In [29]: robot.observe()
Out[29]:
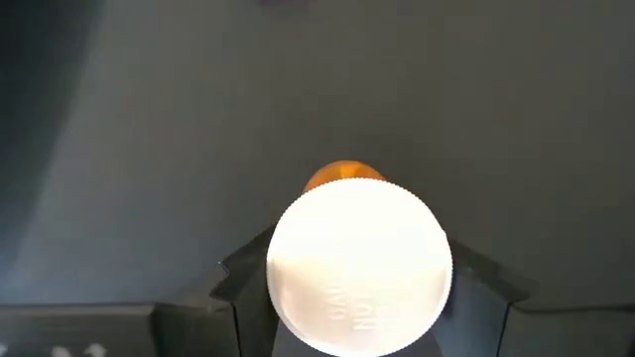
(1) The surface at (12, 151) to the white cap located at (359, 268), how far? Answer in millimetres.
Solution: 224 millimeters
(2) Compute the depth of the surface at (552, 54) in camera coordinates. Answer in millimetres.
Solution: 171 millimeters
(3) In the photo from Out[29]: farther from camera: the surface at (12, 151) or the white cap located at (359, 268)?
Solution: the surface at (12, 151)
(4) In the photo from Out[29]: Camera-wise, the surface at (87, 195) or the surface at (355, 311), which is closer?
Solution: the surface at (355, 311)
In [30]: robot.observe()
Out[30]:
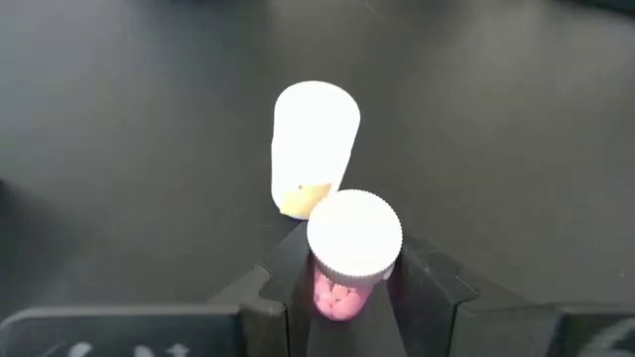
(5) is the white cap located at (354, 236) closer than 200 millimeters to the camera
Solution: yes
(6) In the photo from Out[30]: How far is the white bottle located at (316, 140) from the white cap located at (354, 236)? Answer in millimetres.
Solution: 41 millimeters
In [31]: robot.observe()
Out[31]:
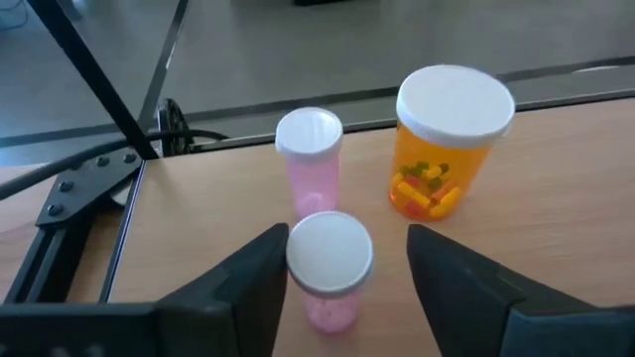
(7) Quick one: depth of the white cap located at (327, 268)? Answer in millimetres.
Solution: 92 millimeters
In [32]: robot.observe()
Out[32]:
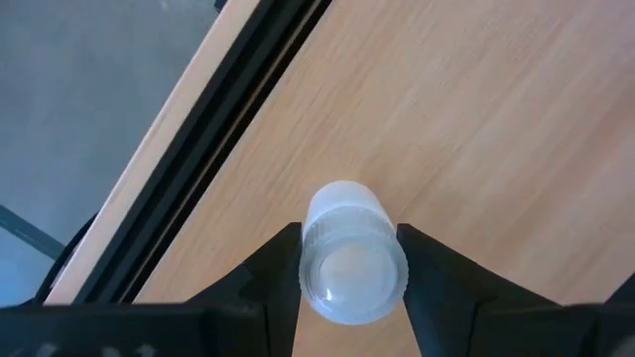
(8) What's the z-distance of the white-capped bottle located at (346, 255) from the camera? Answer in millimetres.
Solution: 83 millimeters
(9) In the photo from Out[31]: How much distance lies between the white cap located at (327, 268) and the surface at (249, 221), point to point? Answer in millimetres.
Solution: 94 millimeters
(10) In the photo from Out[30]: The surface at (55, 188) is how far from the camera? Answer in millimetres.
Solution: 150 millimeters
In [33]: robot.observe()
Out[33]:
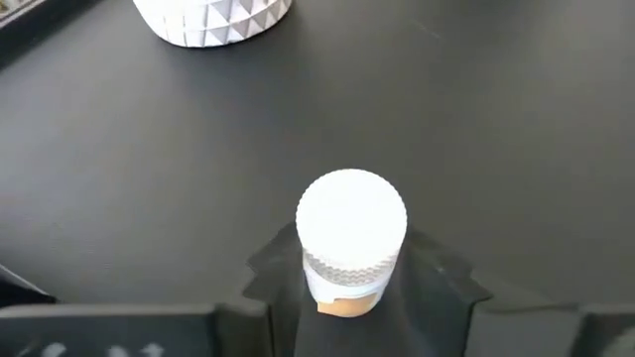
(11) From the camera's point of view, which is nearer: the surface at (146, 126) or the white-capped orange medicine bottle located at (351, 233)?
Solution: the white-capped orange medicine bottle located at (351, 233)
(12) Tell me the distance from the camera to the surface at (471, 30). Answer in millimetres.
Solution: 228 millimeters
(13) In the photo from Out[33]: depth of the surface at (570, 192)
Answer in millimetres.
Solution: 152 millimeters
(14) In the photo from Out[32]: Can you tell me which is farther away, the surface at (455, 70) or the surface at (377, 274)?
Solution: the surface at (455, 70)
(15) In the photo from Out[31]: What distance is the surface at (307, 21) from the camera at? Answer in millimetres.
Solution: 2126 millimeters
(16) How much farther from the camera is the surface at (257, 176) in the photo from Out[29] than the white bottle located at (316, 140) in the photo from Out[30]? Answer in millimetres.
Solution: 69 millimeters
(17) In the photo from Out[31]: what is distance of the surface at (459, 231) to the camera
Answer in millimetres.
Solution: 166 millimeters
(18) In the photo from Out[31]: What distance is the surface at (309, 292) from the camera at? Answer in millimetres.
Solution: 90 millimeters
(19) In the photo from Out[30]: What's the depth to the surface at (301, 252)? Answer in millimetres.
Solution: 82 millimeters
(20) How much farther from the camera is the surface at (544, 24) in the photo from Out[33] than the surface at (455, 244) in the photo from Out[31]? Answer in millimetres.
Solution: 136 millimeters
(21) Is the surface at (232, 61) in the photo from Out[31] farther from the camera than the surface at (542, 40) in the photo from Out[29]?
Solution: yes
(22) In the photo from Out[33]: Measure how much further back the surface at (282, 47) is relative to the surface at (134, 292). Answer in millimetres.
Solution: 93 millimeters
